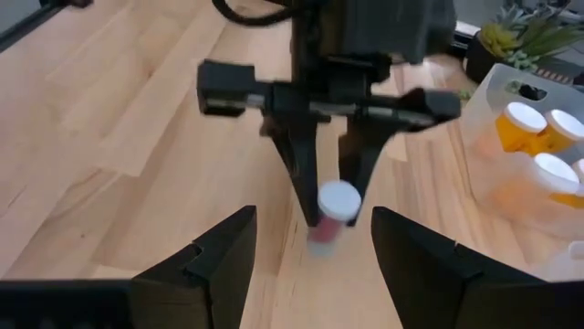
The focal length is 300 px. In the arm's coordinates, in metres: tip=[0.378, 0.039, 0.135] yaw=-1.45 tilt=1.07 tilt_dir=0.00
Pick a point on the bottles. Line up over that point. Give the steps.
Bottles: pixel (534, 146)
Where the gripper would land: (261, 312)
Gap right in the image: about 0.314 m
Gap up in the image: about 0.190 m
Image right, in the arm's axes = (cos(yaw), sin(yaw)) = (cos(-1.45), sin(-1.45)) = (0.121, -0.993)
Image up, in the arm's axes = (-sin(yaw), cos(yaw)) = (0.993, 0.121)
Move = gap right * image right + gap up * image up = 0.314 * (0.121, -0.993) + 0.190 * (0.993, 0.121) = (0.227, -0.289) m
Target = tip + move = (0.378, 0.039) + (0.227, -0.289) = (0.605, -0.250) m
Distance to move = sqrt(0.227^2 + (-0.289)^2) = 0.367 m
Lined up before moving (within 0.02 m)? 0.367 >= 0.02, so no
